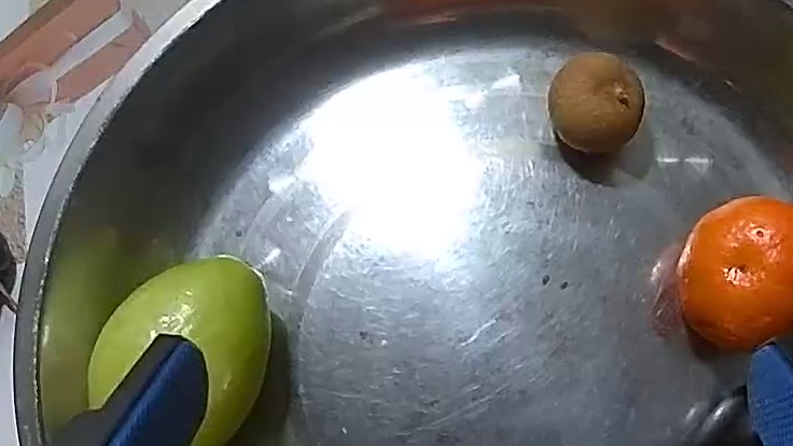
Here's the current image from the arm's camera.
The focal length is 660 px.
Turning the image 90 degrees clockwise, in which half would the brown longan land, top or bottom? bottom
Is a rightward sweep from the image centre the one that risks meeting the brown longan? yes
